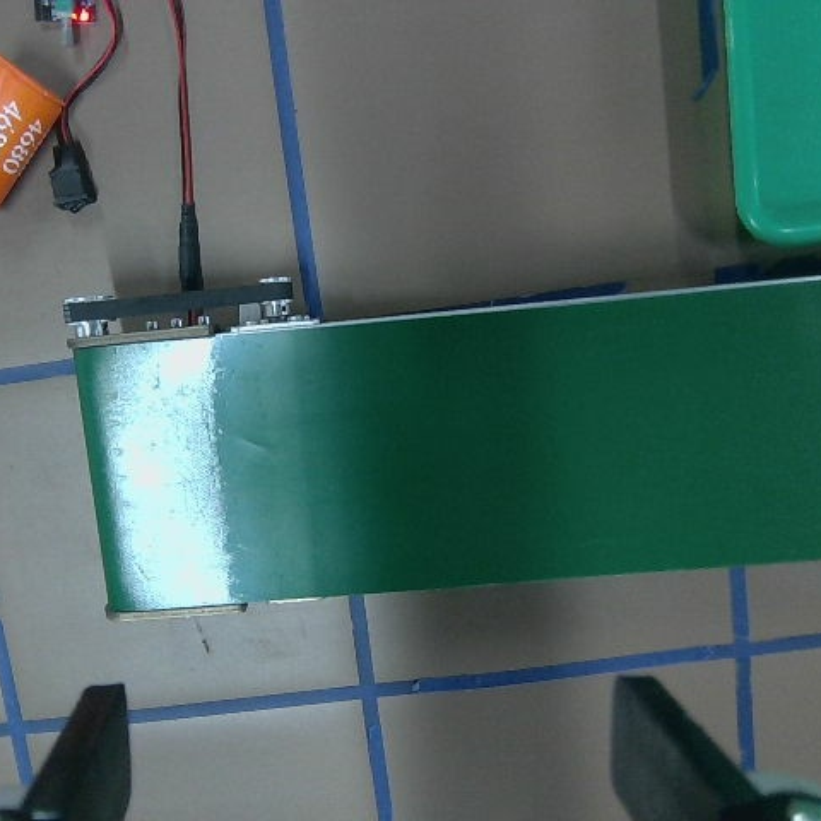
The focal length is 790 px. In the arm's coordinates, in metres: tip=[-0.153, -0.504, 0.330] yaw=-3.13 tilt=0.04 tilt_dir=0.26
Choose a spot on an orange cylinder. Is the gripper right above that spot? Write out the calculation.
Orange cylinder: at (2, 118)
Going straight down, the gripper lands at: (350, 458)
Offset right in the picture ≈ -0.188 m
Offset up in the picture ≈ 0.188 m
Picture right, in the arm's axes = (cos(yaw), sin(yaw)) = (cos(-3.13), sin(-3.13)) = (-1.000, -0.012)
Picture up, in the arm's axes = (-sin(yaw), cos(yaw)) = (0.012, -1.000)
Move = offset right × picture right + offset up × picture up = -0.188 × (-1.000, -0.012) + 0.188 × (0.012, -1.000) = (0.190, -0.186) m
New position = tip + move = (-0.153, -0.504) + (0.190, -0.186) = (0.037, -0.690) m
Distance to move = √(0.190² + (-0.186)²) = 0.266 m
Lined up (within 0.02 m)? 0.266 ≥ 0.02, so no
